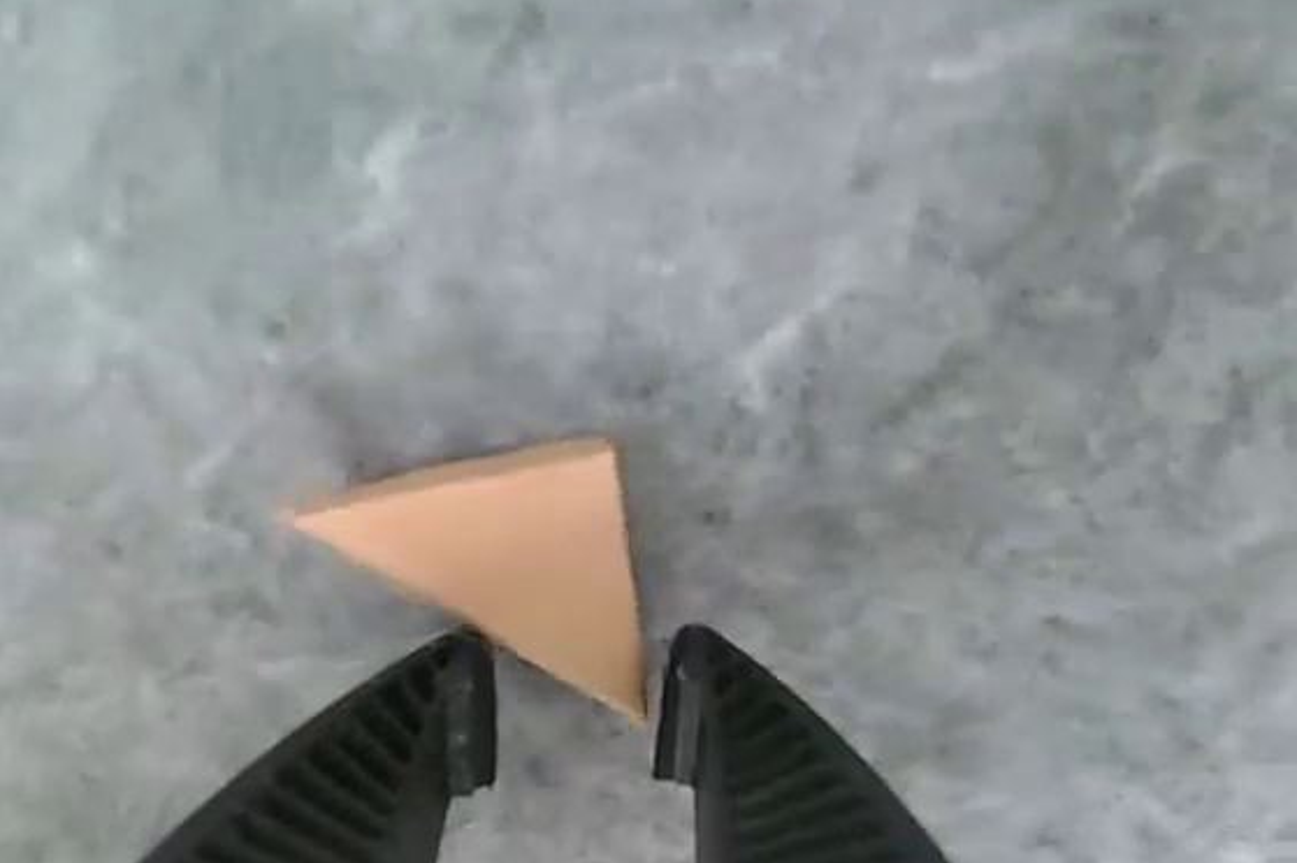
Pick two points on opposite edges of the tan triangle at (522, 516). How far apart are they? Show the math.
Real size ≈ 2.2 cm
Edges: (466, 617), (565, 441)
Size in pixels = √((565 - 466)² + (617 - 441)²) = 202 px
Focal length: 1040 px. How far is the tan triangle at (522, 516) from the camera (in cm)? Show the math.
Depth = focal length · real size / size in pixels = 1040 · 2.2 / 202 = 11.3 cm
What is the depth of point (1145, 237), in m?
0.12
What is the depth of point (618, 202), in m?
0.11
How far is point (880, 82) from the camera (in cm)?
10.8
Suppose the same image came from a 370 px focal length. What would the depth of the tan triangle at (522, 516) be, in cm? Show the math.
Depth = focal length · real size / size in pixels = 370 · 2.2 / 202 = 4.0 cm
